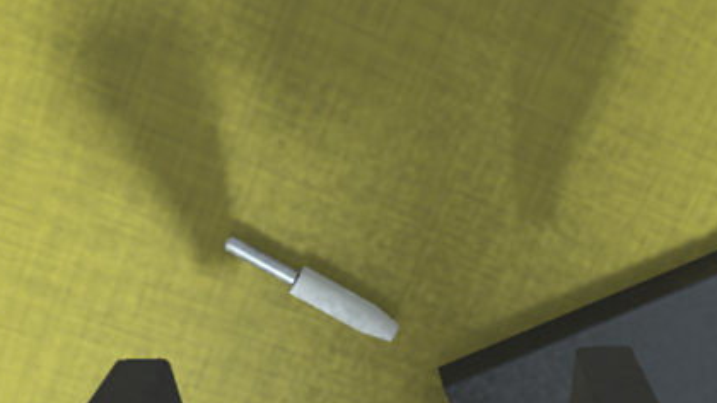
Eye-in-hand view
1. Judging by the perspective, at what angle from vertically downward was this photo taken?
12 degrees.
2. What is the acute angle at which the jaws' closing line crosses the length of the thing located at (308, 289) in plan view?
35 degrees.
